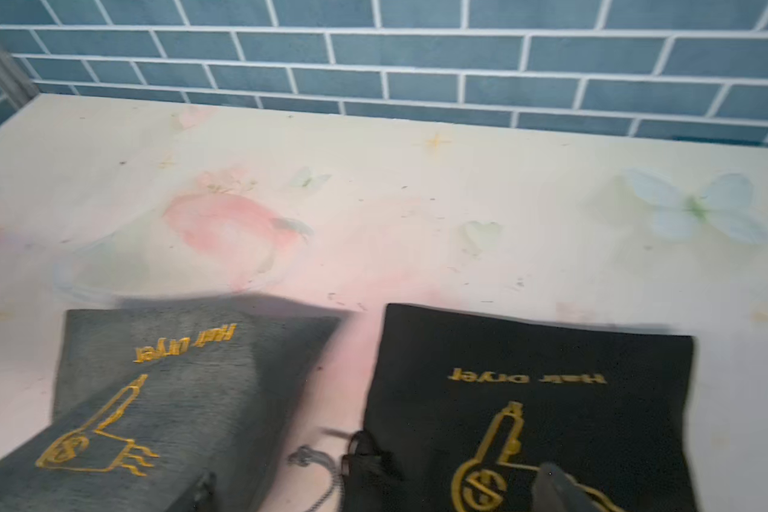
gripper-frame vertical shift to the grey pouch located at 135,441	Down by 0.098 m.
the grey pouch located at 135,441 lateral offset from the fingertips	Left by 0.129 m.
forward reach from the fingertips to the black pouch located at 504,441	0.084 m.
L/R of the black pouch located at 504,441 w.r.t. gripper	Right.
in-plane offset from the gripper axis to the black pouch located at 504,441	Right by 0.068 m, down by 0.085 m.
